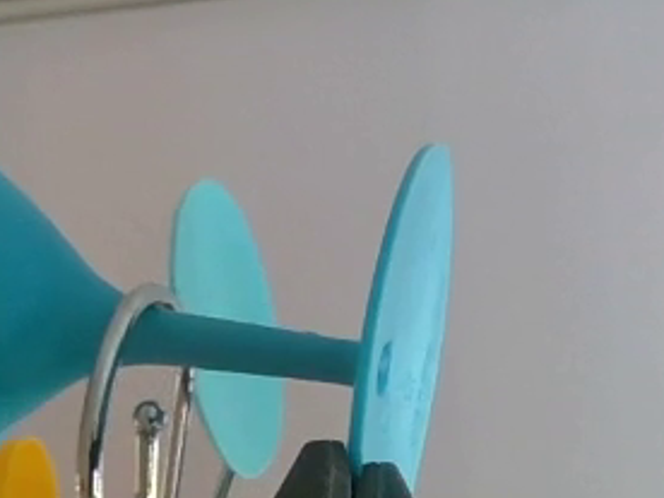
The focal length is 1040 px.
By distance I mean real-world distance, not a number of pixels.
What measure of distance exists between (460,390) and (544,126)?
224 mm

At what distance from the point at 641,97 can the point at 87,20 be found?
452 mm

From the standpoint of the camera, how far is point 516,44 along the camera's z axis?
0.845m

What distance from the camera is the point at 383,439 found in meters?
0.143

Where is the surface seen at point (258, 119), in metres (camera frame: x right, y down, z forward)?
(-0.059, -0.104, 0.859)

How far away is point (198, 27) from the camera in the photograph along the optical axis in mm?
863

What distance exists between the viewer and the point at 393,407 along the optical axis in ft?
0.482

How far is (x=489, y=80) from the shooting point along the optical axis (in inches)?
33.31

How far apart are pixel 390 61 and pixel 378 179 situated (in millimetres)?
95

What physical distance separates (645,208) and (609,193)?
0.031 m

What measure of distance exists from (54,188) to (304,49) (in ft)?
0.774

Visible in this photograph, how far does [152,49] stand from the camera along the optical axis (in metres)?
0.865

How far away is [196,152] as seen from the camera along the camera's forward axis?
862 millimetres

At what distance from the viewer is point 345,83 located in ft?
2.802

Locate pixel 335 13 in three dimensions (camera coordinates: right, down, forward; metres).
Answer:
(0.003, -0.188, 0.855)

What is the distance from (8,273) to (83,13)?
2.512 feet

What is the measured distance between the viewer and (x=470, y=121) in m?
0.847

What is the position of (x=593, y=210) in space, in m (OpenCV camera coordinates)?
(0.211, -0.030, 0.839)
